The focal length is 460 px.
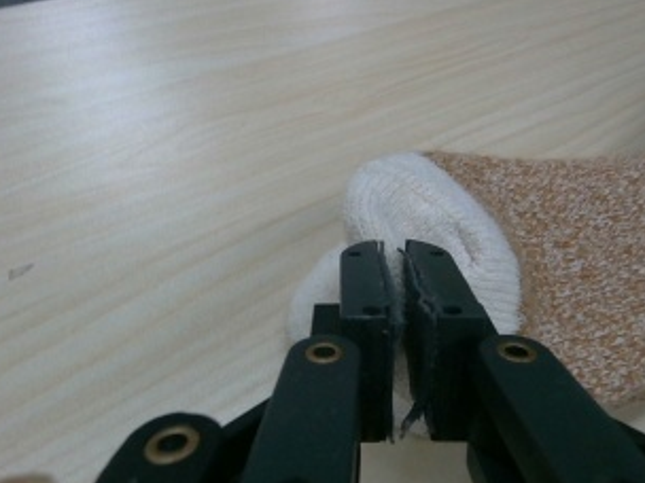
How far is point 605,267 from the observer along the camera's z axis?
163 mm

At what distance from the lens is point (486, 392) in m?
0.07

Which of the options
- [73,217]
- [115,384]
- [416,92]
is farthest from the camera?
[416,92]

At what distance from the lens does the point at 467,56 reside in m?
0.28

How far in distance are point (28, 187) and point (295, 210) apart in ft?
0.38

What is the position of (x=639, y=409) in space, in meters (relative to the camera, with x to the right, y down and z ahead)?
(0.104, 0.055, 0.142)

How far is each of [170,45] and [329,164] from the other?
130 millimetres

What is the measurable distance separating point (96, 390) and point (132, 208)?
0.08 meters

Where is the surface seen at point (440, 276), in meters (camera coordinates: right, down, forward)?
(0.023, 0.007, 0.089)

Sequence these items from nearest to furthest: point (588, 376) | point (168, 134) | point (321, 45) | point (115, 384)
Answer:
point (588, 376) < point (115, 384) < point (168, 134) < point (321, 45)

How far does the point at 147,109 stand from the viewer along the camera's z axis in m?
0.24

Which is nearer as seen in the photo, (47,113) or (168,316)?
(168,316)

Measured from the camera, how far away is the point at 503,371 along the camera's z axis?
6.4 centimetres

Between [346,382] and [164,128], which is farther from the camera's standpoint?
[164,128]

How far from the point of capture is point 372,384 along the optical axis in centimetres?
7.9

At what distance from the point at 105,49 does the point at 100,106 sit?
5.1 cm

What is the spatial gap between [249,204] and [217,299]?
48 mm

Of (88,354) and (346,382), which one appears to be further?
(88,354)

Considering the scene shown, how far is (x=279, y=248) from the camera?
19.1cm

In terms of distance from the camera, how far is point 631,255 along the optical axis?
0.17 meters

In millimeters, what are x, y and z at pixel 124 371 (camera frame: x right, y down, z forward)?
(-66, 44, 159)

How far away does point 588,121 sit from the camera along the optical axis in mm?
248

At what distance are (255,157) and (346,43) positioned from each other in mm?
112
